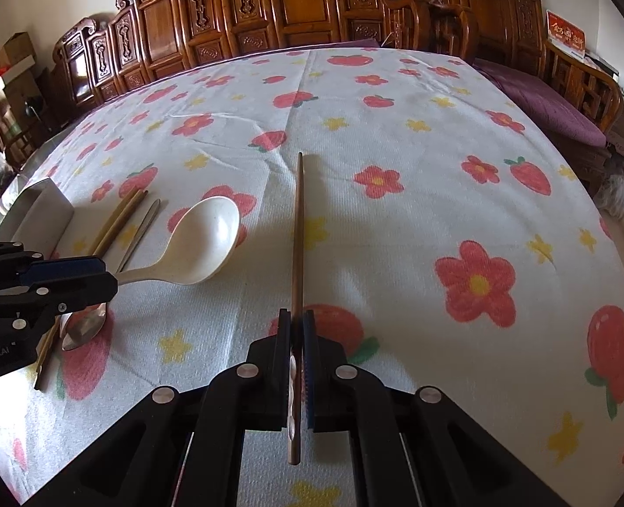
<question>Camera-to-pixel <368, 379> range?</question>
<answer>~7.6 cm</answer>
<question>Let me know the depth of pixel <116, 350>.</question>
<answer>~12.8 cm</answer>
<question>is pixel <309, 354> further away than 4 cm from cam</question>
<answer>Yep</answer>
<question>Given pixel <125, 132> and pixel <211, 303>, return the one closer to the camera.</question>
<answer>Pixel <211, 303></answer>
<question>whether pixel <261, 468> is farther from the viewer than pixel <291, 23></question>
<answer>Nope</answer>
